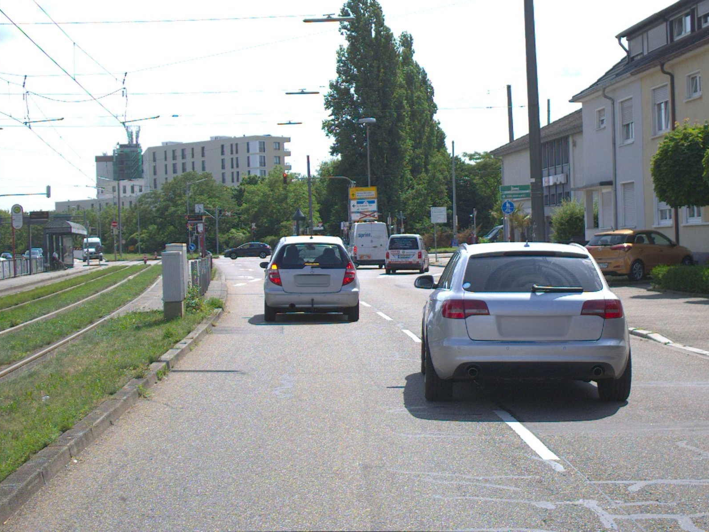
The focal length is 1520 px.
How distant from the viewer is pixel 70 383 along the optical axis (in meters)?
15.8

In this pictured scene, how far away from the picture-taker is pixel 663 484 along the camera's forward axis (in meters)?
9.56

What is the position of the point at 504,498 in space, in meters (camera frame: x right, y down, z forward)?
(0.89, 1.37, 9.01)

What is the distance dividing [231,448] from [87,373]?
21.9 ft

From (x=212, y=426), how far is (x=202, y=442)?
1.02 meters

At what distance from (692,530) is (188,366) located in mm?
10170

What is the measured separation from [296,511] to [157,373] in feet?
22.7

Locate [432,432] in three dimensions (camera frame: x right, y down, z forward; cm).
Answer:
(64, 135, 1241)

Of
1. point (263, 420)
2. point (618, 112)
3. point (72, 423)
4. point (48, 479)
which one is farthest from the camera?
point (618, 112)

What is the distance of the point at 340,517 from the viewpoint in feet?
27.6

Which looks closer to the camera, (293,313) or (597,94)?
(293,313)

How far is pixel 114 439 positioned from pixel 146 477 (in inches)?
69.8

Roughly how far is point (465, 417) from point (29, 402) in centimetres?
404

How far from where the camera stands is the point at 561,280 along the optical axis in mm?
12570

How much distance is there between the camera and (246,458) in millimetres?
10562

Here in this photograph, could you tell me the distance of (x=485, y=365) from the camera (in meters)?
12.6

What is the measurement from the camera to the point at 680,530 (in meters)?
8.07

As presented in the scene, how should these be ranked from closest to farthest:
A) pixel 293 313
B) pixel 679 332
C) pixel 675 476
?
pixel 675 476 < pixel 679 332 < pixel 293 313

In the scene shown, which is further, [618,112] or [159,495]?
[618,112]

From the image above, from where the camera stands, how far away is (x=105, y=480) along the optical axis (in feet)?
31.4

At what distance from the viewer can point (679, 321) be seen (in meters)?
24.3

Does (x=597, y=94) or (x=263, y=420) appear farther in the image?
(x=597, y=94)

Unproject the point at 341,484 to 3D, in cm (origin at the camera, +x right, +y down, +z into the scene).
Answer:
(-8, 135, 947)
